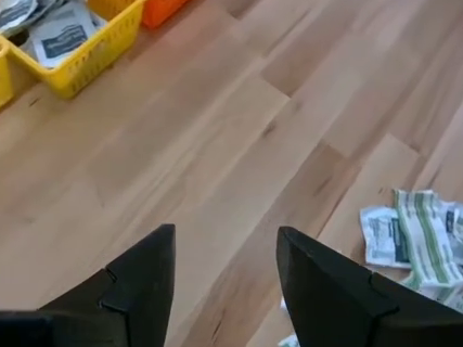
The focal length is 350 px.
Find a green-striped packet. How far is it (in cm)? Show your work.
Location: (419, 204)
Opposite edges: (413, 192), (442, 286)
Size in pixels = √((442 − 413)² + (286 − 192)²) = 98 px
Actual size ≈ 7.7 cm
Depth = focal length × actual size ÷ size in pixels = 350 × 7.7 ÷ 98 = 27.5 cm
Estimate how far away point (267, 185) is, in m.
0.291
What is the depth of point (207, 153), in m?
0.297
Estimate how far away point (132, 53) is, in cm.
32.9
